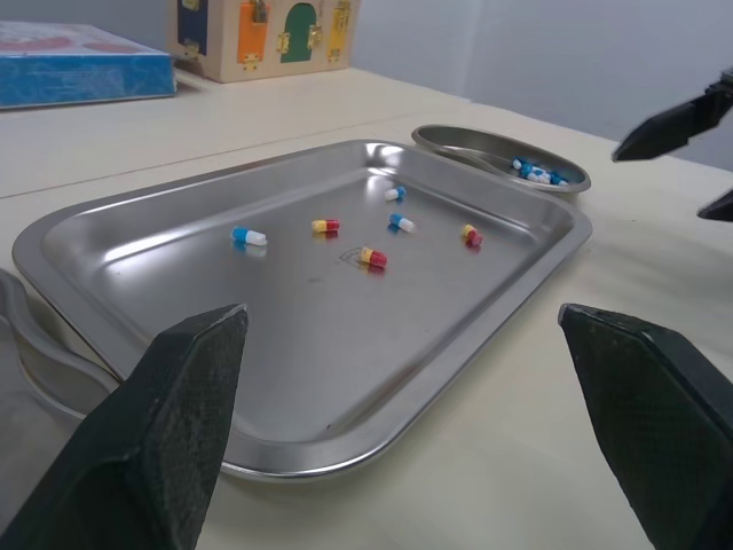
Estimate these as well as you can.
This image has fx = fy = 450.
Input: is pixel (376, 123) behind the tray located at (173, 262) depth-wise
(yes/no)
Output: Yes
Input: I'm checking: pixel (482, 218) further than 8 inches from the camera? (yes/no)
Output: Yes
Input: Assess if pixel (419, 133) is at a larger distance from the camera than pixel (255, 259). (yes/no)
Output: Yes
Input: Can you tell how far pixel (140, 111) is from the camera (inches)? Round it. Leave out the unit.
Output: 18
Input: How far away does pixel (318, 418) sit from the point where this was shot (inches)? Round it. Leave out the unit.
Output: 7
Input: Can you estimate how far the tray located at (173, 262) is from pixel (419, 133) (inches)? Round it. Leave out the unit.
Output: 12
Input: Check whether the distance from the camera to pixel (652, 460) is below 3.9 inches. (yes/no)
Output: Yes
